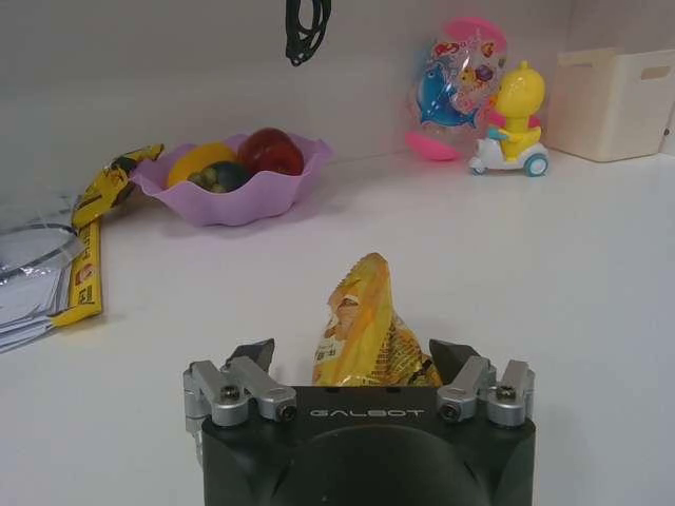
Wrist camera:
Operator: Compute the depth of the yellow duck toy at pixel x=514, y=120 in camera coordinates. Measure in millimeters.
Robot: 468 millimetres.
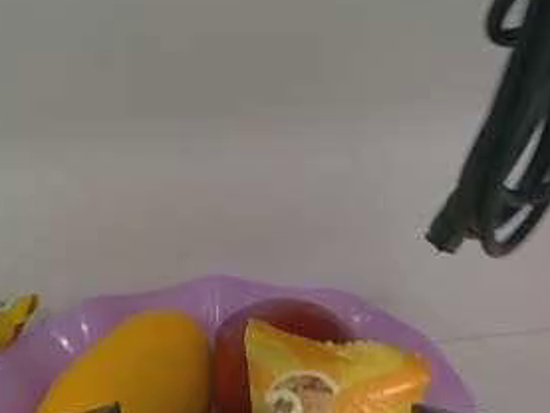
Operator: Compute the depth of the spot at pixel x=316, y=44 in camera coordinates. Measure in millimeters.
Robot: 395 millimetres.
